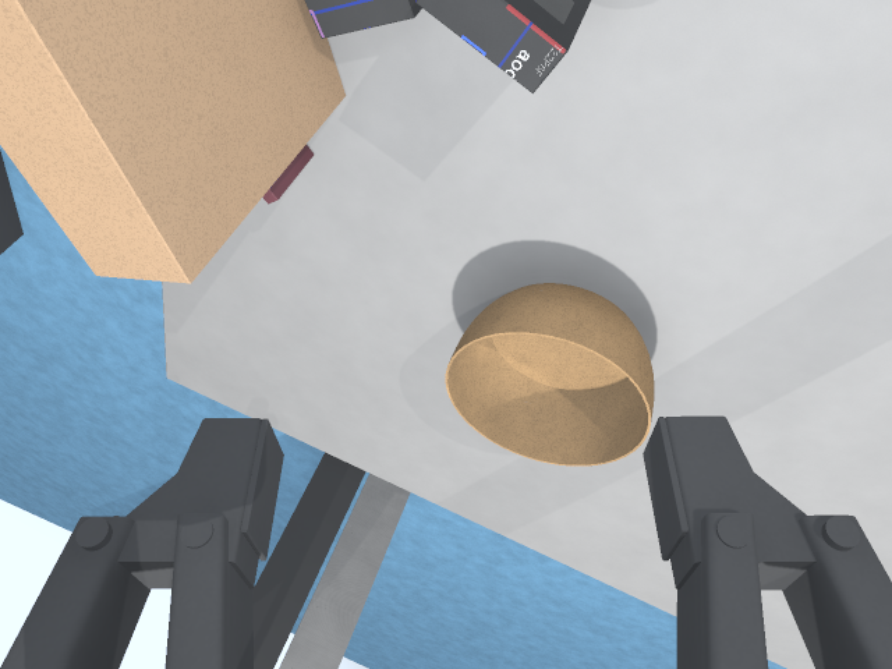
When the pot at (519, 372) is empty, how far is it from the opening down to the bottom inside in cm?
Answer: 7.0
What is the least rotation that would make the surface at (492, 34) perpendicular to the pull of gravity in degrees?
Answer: 0
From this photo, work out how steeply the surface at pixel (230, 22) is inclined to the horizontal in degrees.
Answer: 90
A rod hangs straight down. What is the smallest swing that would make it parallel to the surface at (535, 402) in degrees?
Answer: 21
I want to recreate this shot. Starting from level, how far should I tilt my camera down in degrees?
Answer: 39
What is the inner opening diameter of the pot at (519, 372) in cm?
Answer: 16.1
